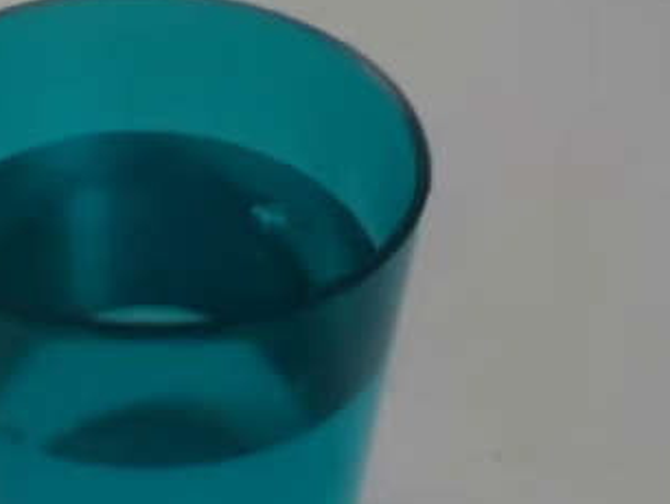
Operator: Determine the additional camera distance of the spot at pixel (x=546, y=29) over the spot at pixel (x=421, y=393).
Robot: About 9.8 centimeters.
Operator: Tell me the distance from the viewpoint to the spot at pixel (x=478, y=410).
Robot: The depth is 26.4 centimeters.
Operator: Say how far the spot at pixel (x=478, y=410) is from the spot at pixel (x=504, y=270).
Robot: They're about 4.1 centimeters apart.
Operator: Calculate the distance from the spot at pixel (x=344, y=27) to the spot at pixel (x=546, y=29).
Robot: Looks like 5.4 centimeters.
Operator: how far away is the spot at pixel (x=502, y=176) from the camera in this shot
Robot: 31.7 centimeters.
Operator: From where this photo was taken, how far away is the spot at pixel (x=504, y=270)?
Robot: About 29.3 centimeters.
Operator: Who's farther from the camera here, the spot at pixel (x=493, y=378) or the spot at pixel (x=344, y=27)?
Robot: My answer is the spot at pixel (x=344, y=27).
